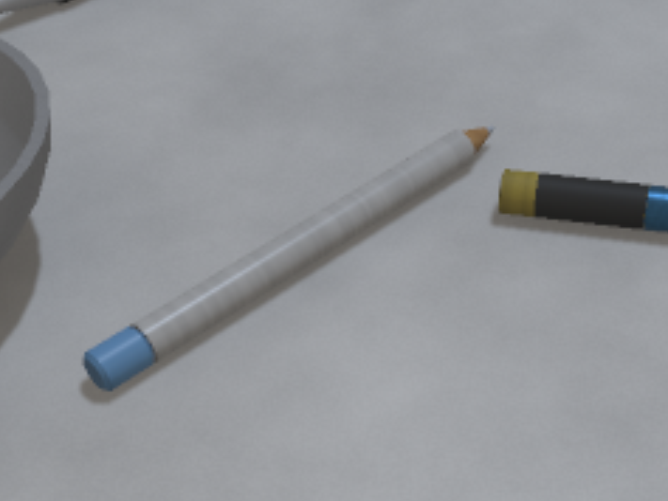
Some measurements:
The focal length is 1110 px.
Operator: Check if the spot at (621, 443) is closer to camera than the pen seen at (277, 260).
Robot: yes
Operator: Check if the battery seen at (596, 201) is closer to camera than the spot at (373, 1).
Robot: yes
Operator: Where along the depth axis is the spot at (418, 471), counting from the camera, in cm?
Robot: 20.5 cm
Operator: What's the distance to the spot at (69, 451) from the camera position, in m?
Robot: 0.217 m
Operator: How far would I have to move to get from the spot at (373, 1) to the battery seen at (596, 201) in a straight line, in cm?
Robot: 12.8 cm
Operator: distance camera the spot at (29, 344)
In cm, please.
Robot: 24.2 cm
